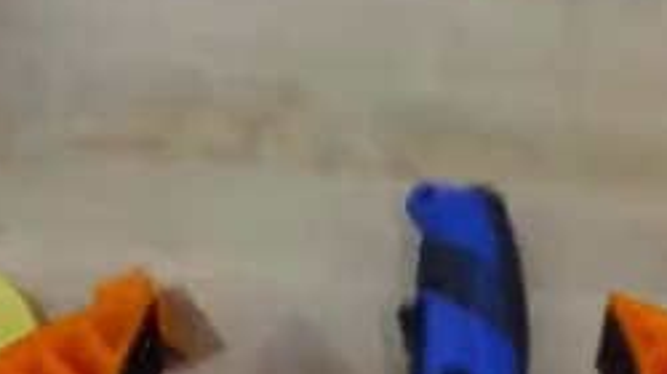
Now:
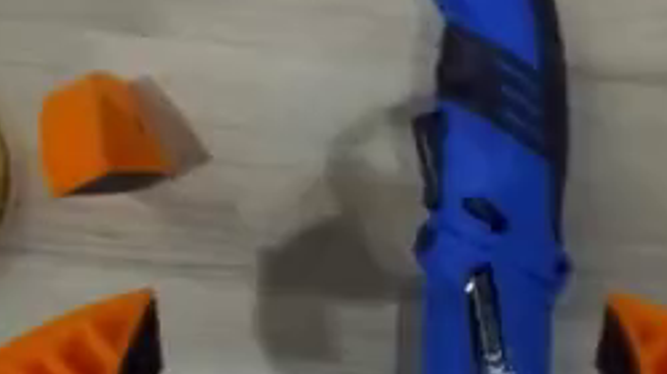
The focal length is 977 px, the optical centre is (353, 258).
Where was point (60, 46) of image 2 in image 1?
[106, 260]
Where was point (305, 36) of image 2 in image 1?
[309, 252]
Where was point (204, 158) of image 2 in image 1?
[224, 349]
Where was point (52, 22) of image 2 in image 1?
[101, 241]
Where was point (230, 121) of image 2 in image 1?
[245, 320]
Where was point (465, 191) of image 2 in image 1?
[443, 363]
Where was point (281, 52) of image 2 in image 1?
[289, 264]
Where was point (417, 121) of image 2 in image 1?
[401, 311]
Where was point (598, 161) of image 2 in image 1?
[556, 353]
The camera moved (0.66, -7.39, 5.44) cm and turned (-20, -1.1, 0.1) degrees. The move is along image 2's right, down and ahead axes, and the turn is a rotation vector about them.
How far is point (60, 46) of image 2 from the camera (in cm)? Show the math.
Match in image 1: (106, 260)
Lens distortion: small
With the camera's turn undone = (106, 260) rotated by (20, 1.1, -0.1) degrees = (111, -94)
Shift in y = -94 - 46 = -140 px
Pixels from centre = -94 - 258 = -352 px
Depth = (focal length · move down - pixels from centre · move ahead) / shift = (977 · (-7.39) - (-352) · 5.44) / (-140) = (-7220.03 - (-1914.88)) / (-140) = -5305.15 / (-140) = 37.9 cm
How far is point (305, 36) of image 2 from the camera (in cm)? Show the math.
Match in image 1: (309, 252)
Lens distortion: small
With the camera's turn undone = (309, 252) rotated by (20, 1.1, -0.1) degrees = (325, -104)
Shift in y = -104 - 36 = -140 px
Pixels from centre = -104 - 258 = -362 px
Depth = (focal length · move down - pixels from centre · move ahead) / shift = (977 · (-7.39) - (-362) · 5.44) / (-140) = (-7220.03 - (-1969.28)) / (-140) = -5250.75 / (-140) = 37.5 cm
